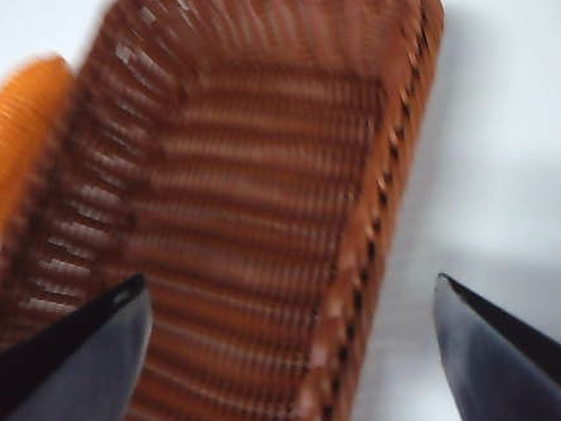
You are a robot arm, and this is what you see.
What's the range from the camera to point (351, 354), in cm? roughly 24.0cm
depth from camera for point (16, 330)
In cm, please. roughly 31.0cm
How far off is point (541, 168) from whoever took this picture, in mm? roughly 283mm
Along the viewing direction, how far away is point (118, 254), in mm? roughly 334mm
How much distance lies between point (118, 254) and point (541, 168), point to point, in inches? roughly 9.1in
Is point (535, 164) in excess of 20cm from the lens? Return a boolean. true
